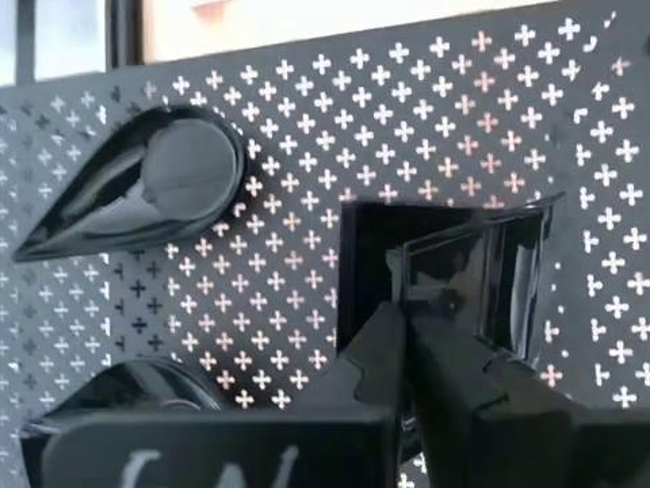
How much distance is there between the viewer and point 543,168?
156 millimetres

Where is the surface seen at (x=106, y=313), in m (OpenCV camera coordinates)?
(-0.096, 0.031, 0.203)

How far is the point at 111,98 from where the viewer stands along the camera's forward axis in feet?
0.684

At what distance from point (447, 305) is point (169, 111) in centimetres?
13.1

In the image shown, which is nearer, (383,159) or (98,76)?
(383,159)

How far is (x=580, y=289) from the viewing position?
0.150 metres

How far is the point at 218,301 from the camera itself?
0.621 feet

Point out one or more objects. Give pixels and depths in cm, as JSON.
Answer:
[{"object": "square mini plate", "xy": [451, 277], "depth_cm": 13.7}, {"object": "teardrop plate", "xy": [134, 171], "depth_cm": 18.2}]

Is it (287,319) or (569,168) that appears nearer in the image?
(569,168)

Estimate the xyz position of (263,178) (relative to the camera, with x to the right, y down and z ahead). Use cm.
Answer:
(-2.5, -2.7, 18.7)

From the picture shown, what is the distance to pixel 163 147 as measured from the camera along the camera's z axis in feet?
0.600

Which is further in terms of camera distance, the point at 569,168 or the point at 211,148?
the point at 211,148

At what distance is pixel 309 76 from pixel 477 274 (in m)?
0.107

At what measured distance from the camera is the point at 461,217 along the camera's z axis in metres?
0.148

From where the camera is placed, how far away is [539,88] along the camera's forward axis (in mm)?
158

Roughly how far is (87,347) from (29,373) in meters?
0.033

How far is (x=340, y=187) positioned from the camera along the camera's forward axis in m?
0.177

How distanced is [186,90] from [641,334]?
8.11 inches
